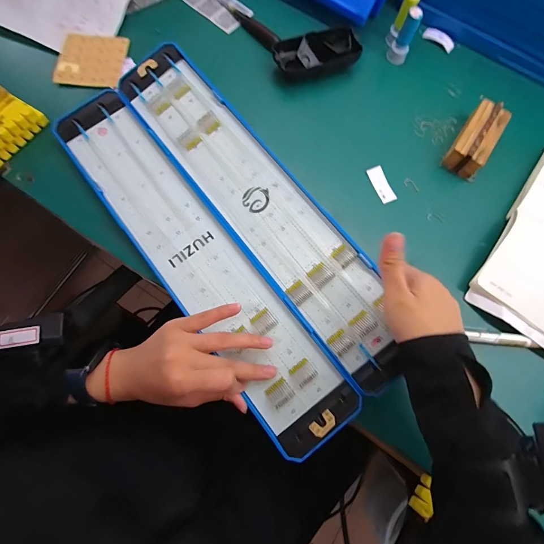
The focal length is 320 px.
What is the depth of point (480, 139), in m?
0.37
